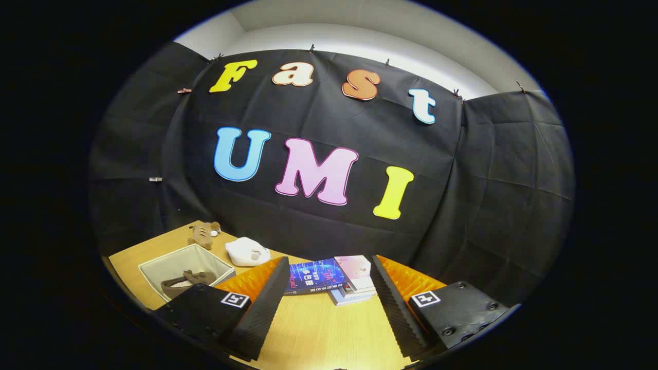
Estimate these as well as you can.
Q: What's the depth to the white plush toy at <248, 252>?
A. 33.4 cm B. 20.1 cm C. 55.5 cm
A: C
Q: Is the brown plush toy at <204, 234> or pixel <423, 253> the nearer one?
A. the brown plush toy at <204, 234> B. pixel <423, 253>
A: A
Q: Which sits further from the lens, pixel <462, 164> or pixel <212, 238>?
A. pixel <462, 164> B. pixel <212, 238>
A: A
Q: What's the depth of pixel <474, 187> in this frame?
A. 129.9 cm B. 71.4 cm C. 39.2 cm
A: B
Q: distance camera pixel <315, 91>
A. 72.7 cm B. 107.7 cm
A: A
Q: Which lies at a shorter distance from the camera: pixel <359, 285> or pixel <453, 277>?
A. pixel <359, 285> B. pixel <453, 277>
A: A
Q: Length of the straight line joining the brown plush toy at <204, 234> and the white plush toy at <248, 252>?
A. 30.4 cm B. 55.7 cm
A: A
